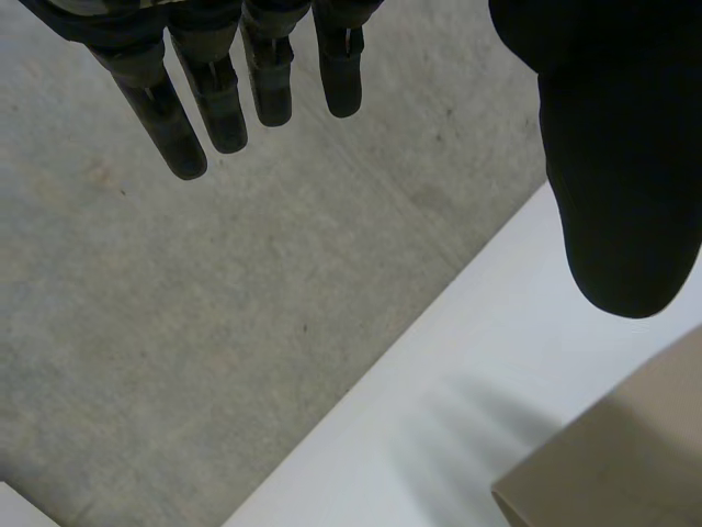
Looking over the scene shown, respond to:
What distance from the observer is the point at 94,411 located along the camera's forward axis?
51.3cm

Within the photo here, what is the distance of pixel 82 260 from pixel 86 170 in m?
0.11

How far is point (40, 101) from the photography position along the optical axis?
49.6 centimetres

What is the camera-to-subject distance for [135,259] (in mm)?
518

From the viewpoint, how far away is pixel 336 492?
0.40 m

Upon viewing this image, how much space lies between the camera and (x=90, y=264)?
1.673 ft

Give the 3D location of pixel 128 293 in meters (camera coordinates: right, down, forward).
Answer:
(-0.270, 0.032, 0.517)

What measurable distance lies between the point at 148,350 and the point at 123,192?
193 millimetres

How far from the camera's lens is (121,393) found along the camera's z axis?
518mm

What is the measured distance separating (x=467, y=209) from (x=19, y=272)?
56.3 cm

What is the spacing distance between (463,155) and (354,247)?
0.20 meters

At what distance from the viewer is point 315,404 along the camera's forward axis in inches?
21.94

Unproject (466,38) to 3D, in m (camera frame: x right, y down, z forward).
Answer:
(0.159, -0.316, 0.591)

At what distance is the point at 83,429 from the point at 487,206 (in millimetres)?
588

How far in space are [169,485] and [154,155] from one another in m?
0.41

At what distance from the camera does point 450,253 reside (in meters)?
0.59

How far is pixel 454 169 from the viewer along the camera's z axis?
1.937 feet

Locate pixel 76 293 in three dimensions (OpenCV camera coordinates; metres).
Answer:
(-0.328, 0.032, 0.508)
